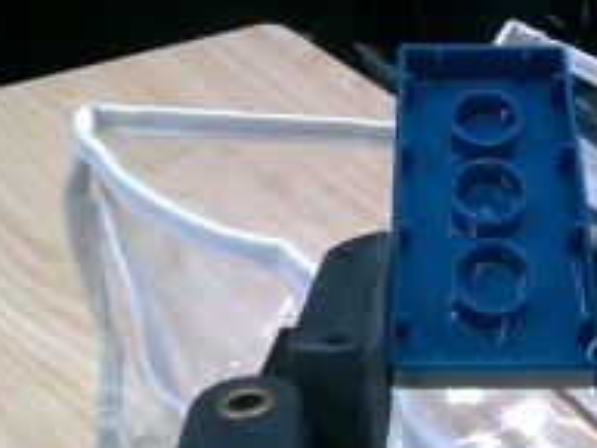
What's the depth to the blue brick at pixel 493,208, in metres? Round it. Close to 0.11 metres.
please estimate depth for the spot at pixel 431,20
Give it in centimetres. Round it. I'd say 174 centimetres.
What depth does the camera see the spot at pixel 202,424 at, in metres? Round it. Estimated at 0.07 metres.
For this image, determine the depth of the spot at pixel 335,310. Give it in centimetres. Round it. I'd estimate 8 centimetres.
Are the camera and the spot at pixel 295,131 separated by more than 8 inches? Yep
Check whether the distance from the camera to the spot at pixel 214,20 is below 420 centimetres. Yep
